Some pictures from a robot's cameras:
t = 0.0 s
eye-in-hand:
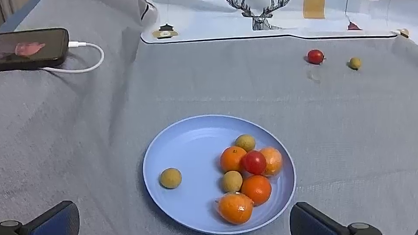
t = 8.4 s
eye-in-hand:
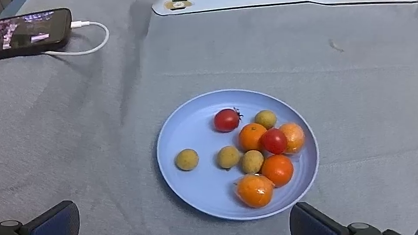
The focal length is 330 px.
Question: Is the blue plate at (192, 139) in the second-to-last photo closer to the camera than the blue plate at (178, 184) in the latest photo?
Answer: no

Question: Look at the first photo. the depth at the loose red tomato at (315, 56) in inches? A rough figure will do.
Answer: ~25 in

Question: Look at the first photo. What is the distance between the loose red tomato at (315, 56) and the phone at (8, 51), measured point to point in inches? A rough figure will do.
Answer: ~22 in

